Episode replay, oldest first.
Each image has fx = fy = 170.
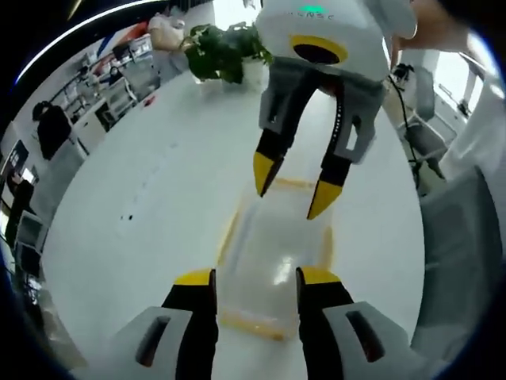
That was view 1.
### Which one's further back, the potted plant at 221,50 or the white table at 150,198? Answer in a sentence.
I'd go with the potted plant.

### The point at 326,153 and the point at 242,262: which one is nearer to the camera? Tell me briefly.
Going with the point at 326,153.

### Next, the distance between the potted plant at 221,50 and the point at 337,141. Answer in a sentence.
It comes to 503 mm.

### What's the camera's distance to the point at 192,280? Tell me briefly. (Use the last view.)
Maybe 82 mm.

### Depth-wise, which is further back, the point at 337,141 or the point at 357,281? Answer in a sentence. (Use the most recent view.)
My answer is the point at 357,281.

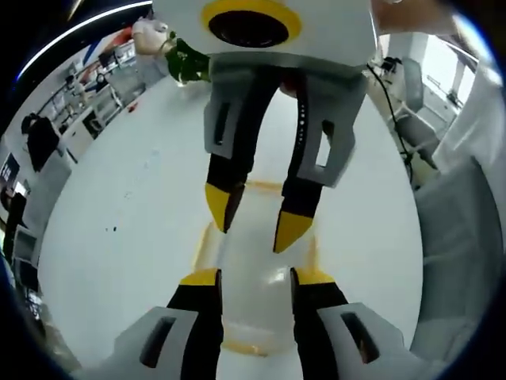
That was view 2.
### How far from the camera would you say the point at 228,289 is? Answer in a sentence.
The point at 228,289 sits about 191 mm away.

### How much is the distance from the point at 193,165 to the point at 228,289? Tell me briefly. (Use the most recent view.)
237 mm or so.

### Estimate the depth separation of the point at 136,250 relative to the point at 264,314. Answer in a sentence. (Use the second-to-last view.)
That's about 65 mm.

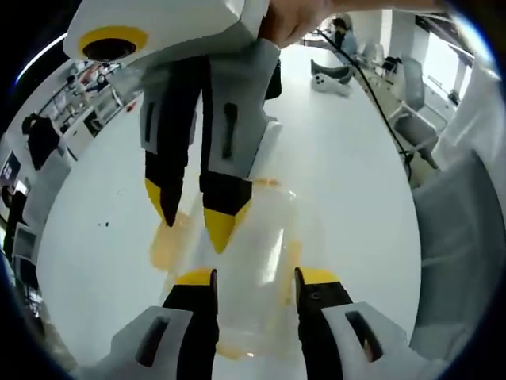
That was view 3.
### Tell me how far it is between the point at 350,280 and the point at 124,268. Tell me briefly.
345 mm or so.

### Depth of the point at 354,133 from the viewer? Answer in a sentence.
It's about 321 mm away.

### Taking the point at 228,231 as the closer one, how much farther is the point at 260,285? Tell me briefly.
Roughly 79 mm.

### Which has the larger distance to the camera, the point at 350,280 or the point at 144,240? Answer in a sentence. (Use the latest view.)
The point at 144,240 is further.

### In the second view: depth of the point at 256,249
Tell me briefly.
219 mm.

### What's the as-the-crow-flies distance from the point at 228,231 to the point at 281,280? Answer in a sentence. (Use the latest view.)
That's roughly 126 mm.

